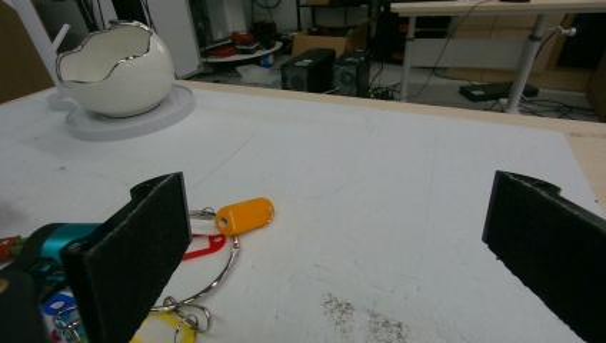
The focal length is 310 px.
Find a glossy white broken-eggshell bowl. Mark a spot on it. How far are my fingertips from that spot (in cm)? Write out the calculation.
Where the fingertips would meet: pixel (327, 189), depth ≈ 11.2 cm
Glossy white broken-eggshell bowl: pixel (116, 70), depth ≈ 35.0 cm
Forward = object depth - fingertip depth = 35.0 - 11.2 = 23.8 cm
Right of the fingertips ≈ -22.1 cm
Down from the fingertips ≈ -12.0 cm
Straight-line distance = sqrt(forward^2 + right^2 + down^2) = sqrt(23.8^2 + (-22.1)^2 + (-12.0)^2) = 34.6 cm
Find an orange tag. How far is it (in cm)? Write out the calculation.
Location: (245, 216)
Edge pixels: (216, 225), (273, 207)
Span in the image = sqrt((273 - 216)^2 + (225 - 207)^2) = 60 px
Actual span ≈ 4.5 cm
Distance from the camera = focal length * actual span / span in the image = 310 * 4.5 / 60 = 23.2 cm
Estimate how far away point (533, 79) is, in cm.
211.9
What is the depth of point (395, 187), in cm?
27.3
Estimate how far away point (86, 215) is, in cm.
26.5
